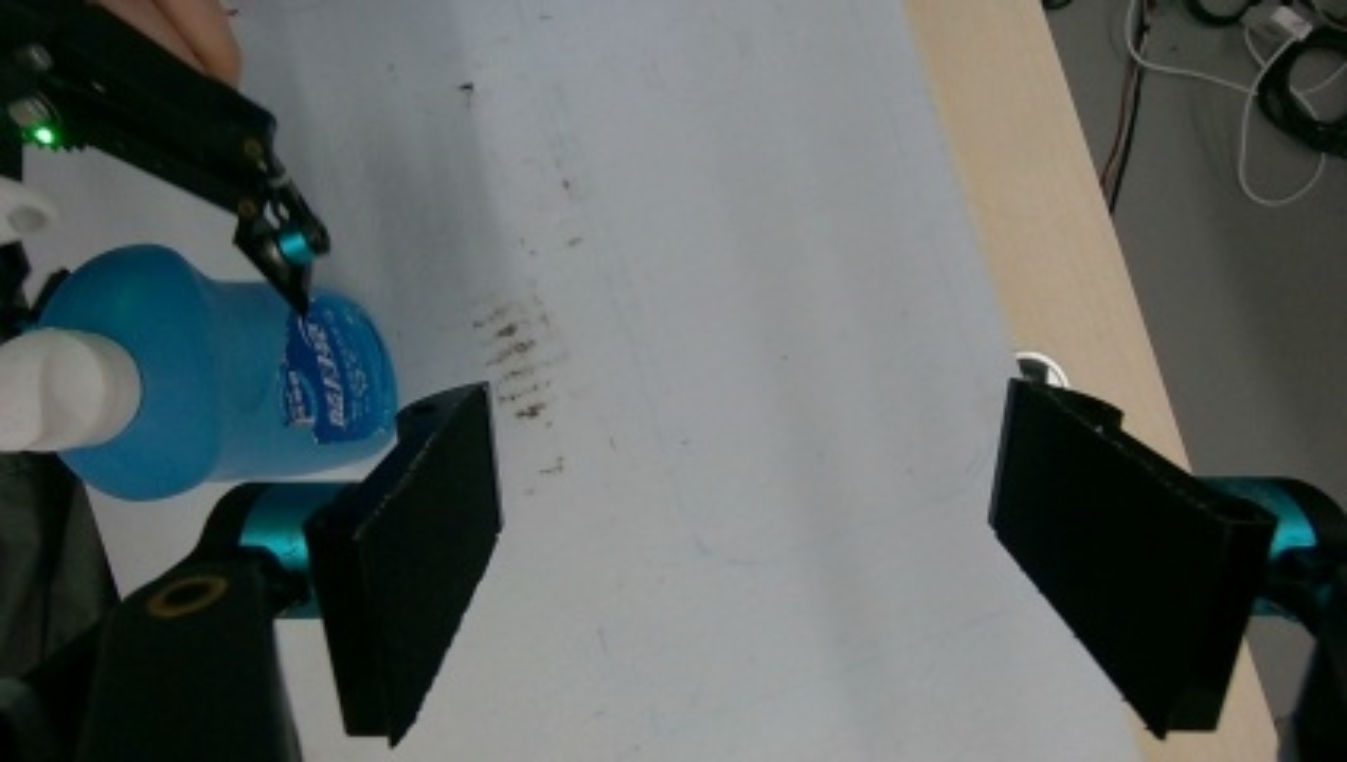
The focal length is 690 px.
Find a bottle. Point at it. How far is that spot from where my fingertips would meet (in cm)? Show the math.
Where the fingertips would meet: pixel (727, 420), depth ≈ 11.2 cm
Bottle: pixel (185, 388), depth ≈ 20.9 cm
Ahead = object depth − fingertip depth = 20.9 − 11.2 = 9.7 cm
Right of the fingertips ≈ -15.7 cm
Down from the fingertips ≈ -0.4 cm
Straight-line distance = √(ahead² + right² + down²) = √(9.7² + (-15.7)² + (-0.4)²) = 18.5 cm
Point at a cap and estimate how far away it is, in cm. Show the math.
Position in the image: (68, 369)
Edges: (71, 331), (71, 446)
Size in pixels = 446 − 331 = 115 px
Real size ≈ 3.1 cm
Distance from the camera = focal length × real size ÷ size in pixels = 690 × 3.1 ÷ 115 = 18.6 cm
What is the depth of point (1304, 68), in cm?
109.2
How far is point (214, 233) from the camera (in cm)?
37.3
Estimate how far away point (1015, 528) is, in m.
0.098
